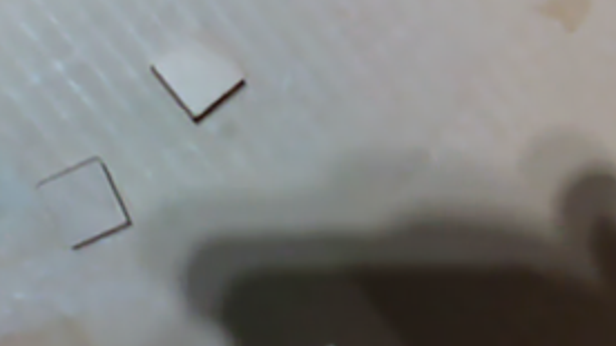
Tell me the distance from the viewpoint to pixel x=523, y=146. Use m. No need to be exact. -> 0.32 m.
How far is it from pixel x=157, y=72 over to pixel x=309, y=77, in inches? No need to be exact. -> 2 in.
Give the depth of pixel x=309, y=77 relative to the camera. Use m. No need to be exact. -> 0.31 m.
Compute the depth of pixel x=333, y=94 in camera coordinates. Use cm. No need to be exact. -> 31 cm.
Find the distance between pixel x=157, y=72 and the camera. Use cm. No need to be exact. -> 29 cm.
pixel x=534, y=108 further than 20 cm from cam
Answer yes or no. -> Yes.
